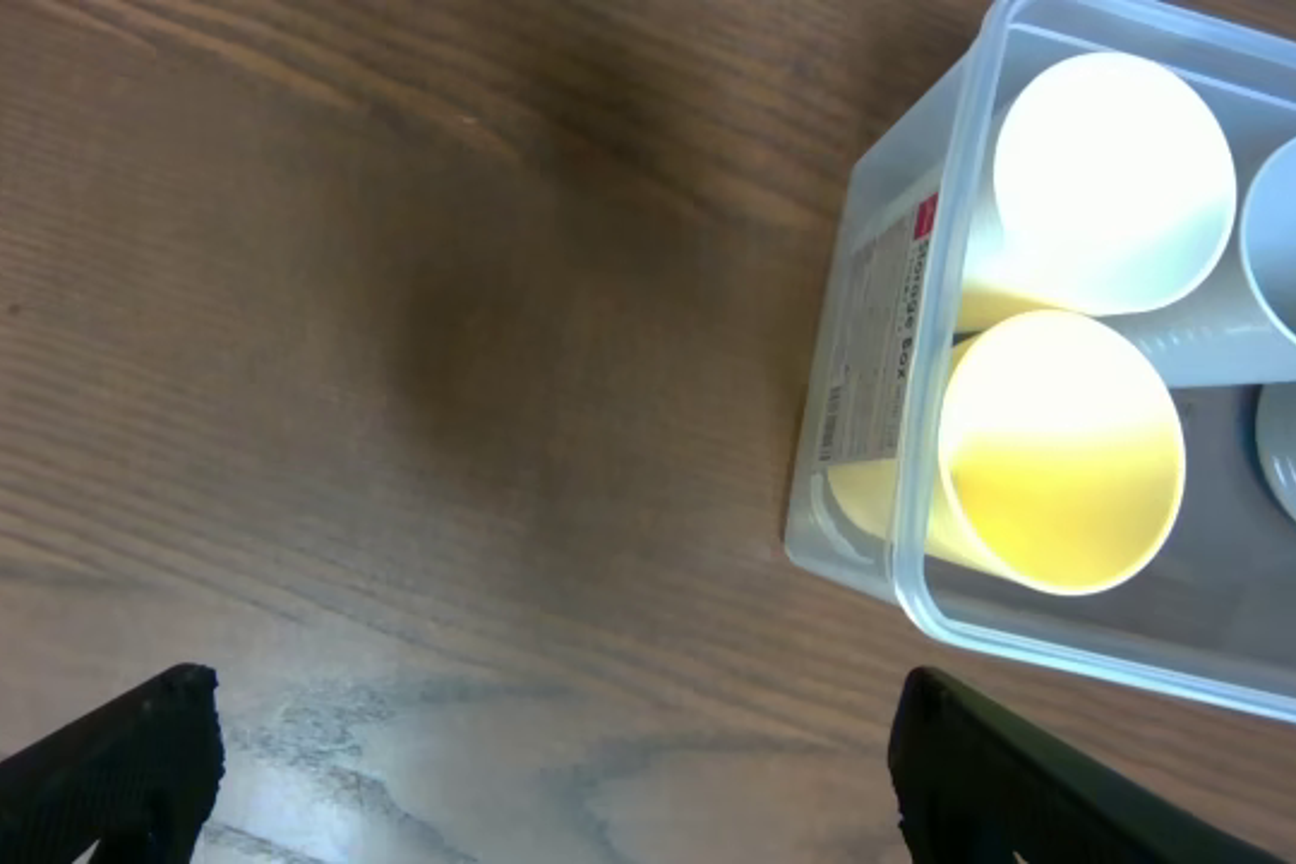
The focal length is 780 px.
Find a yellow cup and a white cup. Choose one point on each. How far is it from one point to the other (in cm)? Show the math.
Yellow cup: pixel (1059, 478), depth ≈ 24.0 cm
White cup: pixel (1107, 188), depth ≈ 22.3 cm
Difference across the image ≈ 8.5 cm
Depth difference = 24.0 - 22.3 = 1.7 cm
Total distance = √(difference across the image² + depth difference²) = √(8.5² + 1.7²) = 8.7 cm
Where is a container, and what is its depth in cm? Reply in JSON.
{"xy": [1194, 634], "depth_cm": 31.0}
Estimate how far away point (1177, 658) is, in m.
0.307
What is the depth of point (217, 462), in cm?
26.7
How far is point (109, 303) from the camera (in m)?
0.266
